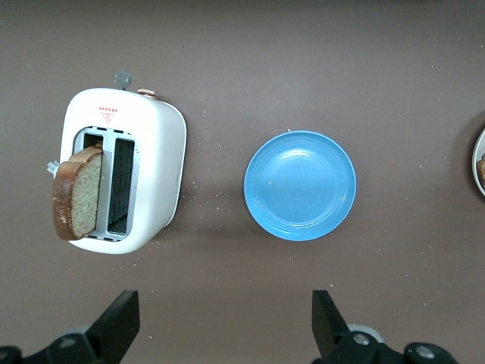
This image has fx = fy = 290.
- Is the left half of the image free of the toaster?
- no
- During a right-to-left gripper sweep in the camera's view, is the toaster reached after or before the gripper's present spot?
- after
